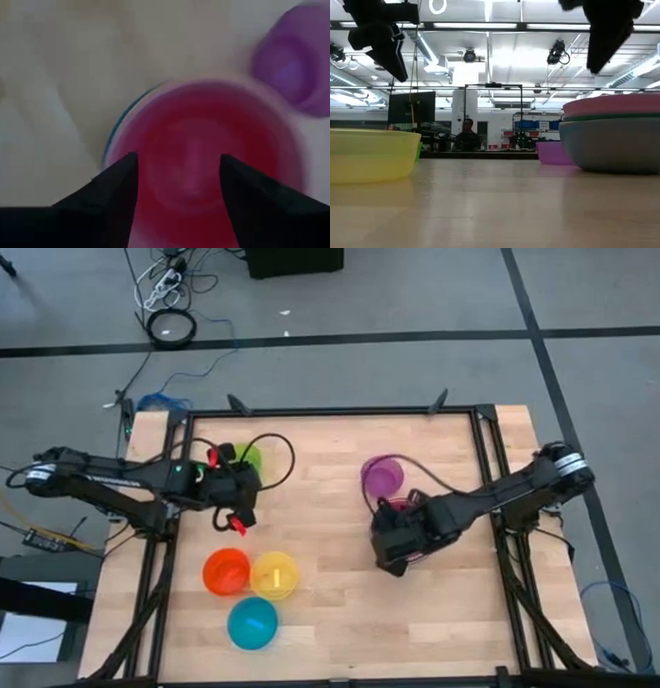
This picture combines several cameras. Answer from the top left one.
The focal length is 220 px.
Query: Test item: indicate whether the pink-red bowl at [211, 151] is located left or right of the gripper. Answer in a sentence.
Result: Relative to my fingers, the pink-red bowl at [211, 151] is on my right.
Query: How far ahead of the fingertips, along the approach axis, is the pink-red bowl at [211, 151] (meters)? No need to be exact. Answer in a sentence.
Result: The axial distance from the jaws to the pink-red bowl at [211, 151] is 0.09 m.
